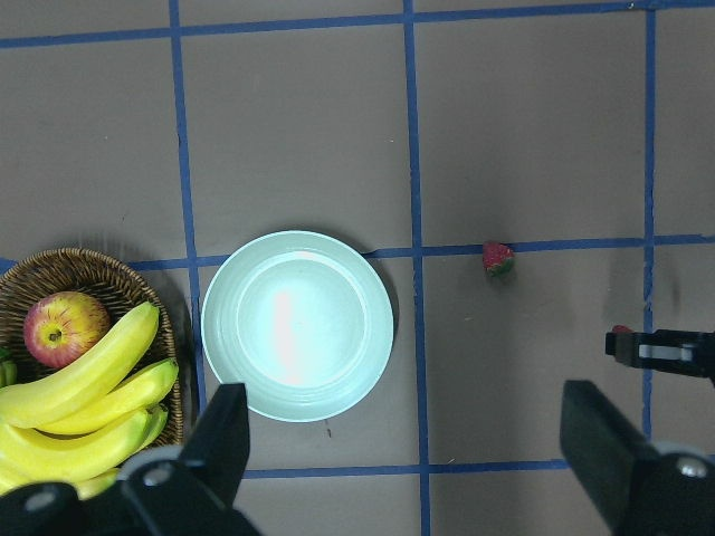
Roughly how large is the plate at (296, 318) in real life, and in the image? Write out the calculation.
Real size ≈ 19.6 cm
Edges: (201, 326), (392, 326)
Size in the image = 392 - 201 = 191 px
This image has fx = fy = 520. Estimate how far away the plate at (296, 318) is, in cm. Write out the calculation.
Distance from the camera = focal length * real size / size in the image = 520 * 19.6 / 191 = 53.4 cm
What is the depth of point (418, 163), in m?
0.54
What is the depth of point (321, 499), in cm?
57.5
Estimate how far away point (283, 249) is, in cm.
53.8
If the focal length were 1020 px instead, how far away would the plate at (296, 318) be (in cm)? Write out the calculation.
Distance from the camera = focal length * real size / size in the image = 1020 * 19.6 / 191 = 104.7 cm
